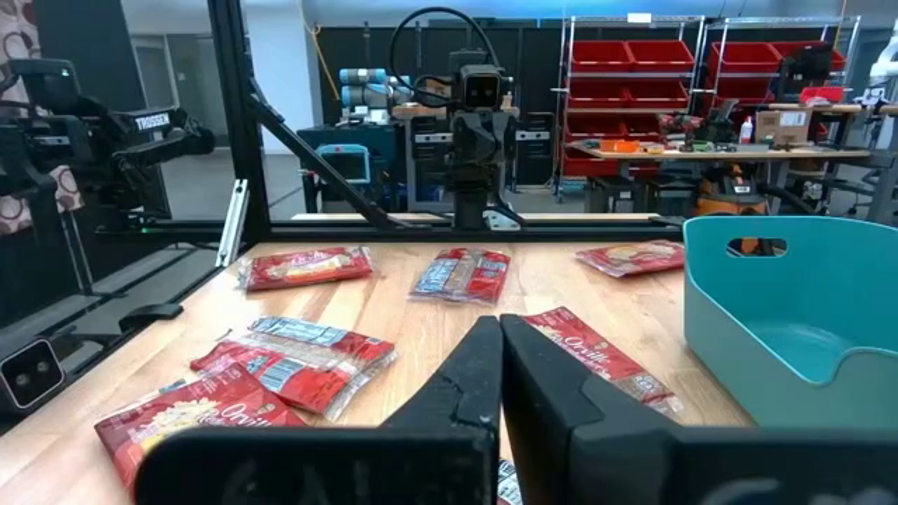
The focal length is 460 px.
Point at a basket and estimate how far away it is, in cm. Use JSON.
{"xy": [660, 55], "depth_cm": 344.2}
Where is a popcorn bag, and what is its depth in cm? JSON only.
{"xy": [334, 264], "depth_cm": 61.9}
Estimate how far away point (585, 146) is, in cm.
307.4
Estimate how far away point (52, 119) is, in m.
0.535
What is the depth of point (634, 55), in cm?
345.1
